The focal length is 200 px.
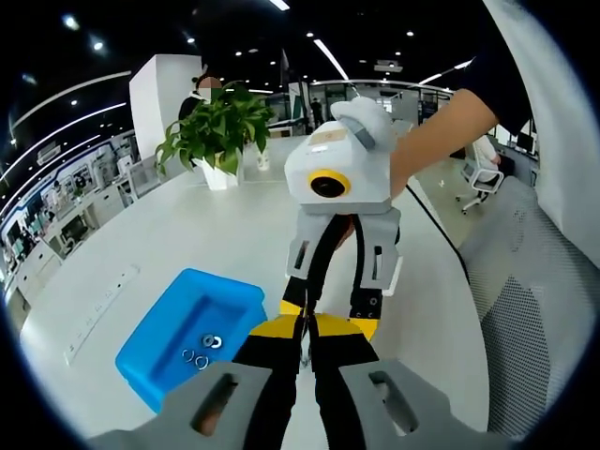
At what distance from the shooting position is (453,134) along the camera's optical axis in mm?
158

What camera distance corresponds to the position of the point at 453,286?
0.676 ft

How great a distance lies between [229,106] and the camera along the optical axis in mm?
475

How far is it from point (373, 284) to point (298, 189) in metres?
0.086

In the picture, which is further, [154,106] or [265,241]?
[154,106]

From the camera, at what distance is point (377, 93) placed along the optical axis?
14.993 feet

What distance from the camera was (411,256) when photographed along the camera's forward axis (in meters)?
0.270

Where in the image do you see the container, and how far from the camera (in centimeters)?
(159, 330), 16.2 centimeters

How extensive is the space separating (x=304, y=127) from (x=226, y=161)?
1.701 meters

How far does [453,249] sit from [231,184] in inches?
24.72

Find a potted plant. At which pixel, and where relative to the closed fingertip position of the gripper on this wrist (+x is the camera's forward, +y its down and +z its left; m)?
[216,131], offset (0.302, -0.291, 0.222)

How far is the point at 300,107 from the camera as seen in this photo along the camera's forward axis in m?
1.636

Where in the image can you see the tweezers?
[305, 343]

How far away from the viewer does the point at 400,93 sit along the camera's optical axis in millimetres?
4279

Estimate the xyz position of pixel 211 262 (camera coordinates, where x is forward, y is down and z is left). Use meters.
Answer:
(0.305, 0.063, 0.157)

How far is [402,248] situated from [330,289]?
5.48 inches

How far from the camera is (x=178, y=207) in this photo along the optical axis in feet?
1.753

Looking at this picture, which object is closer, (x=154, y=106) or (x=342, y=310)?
(x=342, y=310)

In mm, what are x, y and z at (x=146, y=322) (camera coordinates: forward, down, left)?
(148, 108, 176)

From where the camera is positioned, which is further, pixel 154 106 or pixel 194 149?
pixel 154 106
